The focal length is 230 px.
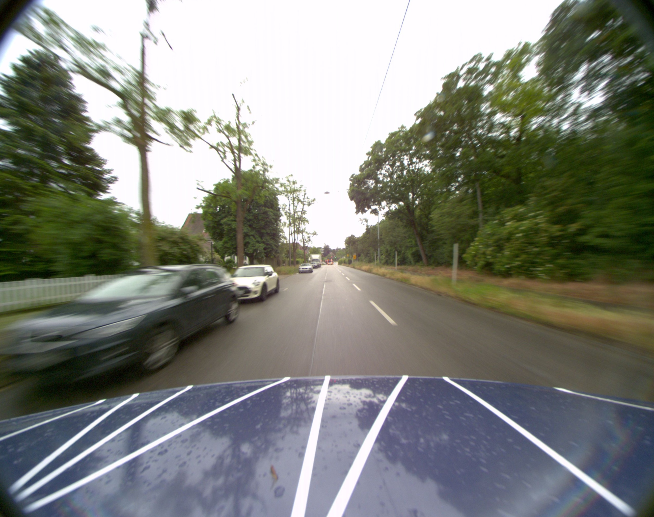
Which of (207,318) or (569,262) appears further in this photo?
(569,262)

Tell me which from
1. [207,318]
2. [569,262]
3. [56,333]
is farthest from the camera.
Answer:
[569,262]

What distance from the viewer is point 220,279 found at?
582cm

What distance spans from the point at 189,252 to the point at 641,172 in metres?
21.9

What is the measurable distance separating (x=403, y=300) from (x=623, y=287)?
8.16 m

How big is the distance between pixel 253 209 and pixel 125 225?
20.9 m

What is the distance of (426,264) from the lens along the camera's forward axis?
2858cm

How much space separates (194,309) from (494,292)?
9122 millimetres

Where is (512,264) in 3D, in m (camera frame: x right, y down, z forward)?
(10.29, 0.17, 12.81)

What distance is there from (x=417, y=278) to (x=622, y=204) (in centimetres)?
909

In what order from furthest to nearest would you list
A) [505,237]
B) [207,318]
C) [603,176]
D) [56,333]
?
[505,237] > [603,176] > [207,318] > [56,333]

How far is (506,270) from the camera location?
1299 cm

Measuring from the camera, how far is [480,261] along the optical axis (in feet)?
50.2

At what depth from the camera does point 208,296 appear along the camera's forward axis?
4.92 m

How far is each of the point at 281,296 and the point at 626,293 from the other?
42.4ft

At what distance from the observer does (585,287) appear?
9.47m

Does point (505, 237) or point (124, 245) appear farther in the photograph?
point (505, 237)

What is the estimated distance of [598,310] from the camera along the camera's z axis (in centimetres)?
662

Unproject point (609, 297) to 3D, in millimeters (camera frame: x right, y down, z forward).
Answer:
(9339, 1210, 7624)

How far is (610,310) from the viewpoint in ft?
22.9

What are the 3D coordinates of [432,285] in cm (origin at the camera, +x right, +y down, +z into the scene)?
(509, 122, 1125)

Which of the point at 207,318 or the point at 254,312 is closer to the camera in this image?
the point at 207,318

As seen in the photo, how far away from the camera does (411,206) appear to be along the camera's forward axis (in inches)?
1011
